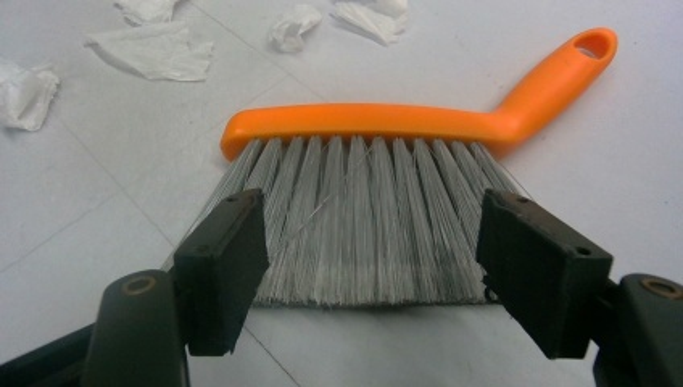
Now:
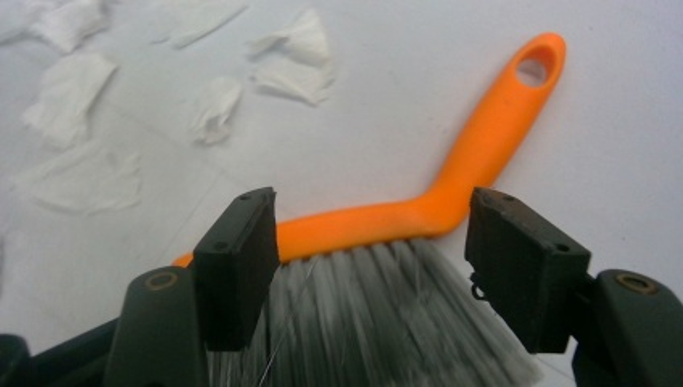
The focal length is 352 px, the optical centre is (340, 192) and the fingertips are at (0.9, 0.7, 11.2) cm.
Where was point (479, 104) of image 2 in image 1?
[539, 64]
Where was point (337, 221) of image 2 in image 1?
[402, 112]
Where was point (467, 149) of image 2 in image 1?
[529, 89]
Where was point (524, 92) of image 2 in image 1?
[582, 59]
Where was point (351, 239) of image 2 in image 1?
[412, 129]
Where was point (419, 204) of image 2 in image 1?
[485, 119]
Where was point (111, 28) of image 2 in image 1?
out of view
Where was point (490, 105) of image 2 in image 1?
[551, 63]
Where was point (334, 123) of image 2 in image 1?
[401, 60]
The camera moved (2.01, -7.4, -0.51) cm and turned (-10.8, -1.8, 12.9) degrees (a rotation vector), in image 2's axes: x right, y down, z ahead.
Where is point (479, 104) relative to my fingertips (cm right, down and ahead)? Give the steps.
Same point in image 1: (539, 64)
Lens distortion: small
Without the rotation = (539, 64) rotated by (10.8, 1.8, -12.9) degrees = (530, -71)
Shift in y = -71 - 104 = -175 px
Pixels from centre = -71 - 192 = -263 px
Depth = (focal length * move down - pixels from centre * move ahead) / shift = (352 * (-7.4) - (-263) * (-0.51)) / (-175) = (-2604.8 - 134.13) / (-175) = -2738.93 / (-175) = 15.7 cm
Right of the camera = (x - centre x) * depth / focal length = (479 - 340) * 15.7 / 352 = 6.2 cm
Down from the camera = (y - centre y) * depth / focal length = (104 - 192) * 15.7 / 352 = -3.9 cm
Offset = (right, down, depth) - fingertips = (6.2, -3.9, 15.7) - (0.9, 0.7, 11.2) = (5.3, -4.6, 4.5) cm
Between the fingers? no
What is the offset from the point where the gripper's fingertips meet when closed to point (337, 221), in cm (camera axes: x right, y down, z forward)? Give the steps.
Same point in image 1: (402, 112)
Lens distortion: small
Without the rotation = (402, 112) rotated by (10.8, 1.8, -12.9) degrees = (389, 24)
Shift in y = 24 - 221 = -197 px
Pixels from centre = 24 - 192 = -168 px
Depth = (focal length * move down - pixels from centre * move ahead) / shift = (352 * (-7.4) - (-168) * (-0.51)) / (-197) = (-2604.8 - 85.68) / (-197) = -2690.48 / (-197) = 13.7 cm
Right of the camera = (x - centre x) * depth / focal length = (337 - 340) * 13.7 / 352 = -0.1 cm
Down from the camera = (y - centre y) * depth / focal length = (221 - 192) * 13.7 / 352 = 1.1 cm
Offset = (right, down, depth) - fingertips = (-0.1, 1.1, 13.7) - (0.9, 0.7, 11.2) = (-1.0, 0.4, 2.5) cm
Between the fingers? no
